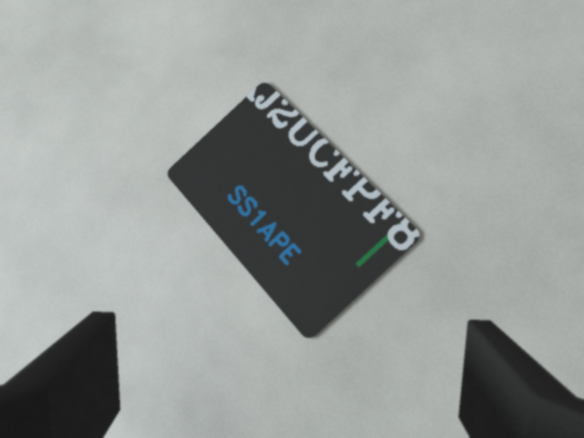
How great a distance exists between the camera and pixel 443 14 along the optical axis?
7.24 inches

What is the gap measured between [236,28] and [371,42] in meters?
0.056

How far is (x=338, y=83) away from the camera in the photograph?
7.36 inches

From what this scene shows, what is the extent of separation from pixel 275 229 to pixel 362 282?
0.121 ft

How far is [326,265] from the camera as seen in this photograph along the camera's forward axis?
173 millimetres

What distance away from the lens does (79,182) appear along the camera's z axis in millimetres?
201

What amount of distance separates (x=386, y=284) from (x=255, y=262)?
47mm

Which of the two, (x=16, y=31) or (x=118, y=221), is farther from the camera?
(x=16, y=31)

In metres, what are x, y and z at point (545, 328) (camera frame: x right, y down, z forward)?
(0.080, 0.035, 0.156)

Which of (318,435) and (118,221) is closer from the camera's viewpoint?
(318,435)

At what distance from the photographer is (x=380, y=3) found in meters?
0.190

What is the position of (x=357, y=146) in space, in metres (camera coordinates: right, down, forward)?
(0.024, -0.027, 0.180)

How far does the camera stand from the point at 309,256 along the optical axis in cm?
17.5

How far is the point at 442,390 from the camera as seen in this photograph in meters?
0.158

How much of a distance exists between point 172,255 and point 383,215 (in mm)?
80

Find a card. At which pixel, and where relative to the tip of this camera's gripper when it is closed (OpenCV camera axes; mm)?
[291, 209], offset (0, -36, 72)

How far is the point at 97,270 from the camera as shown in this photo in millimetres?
192
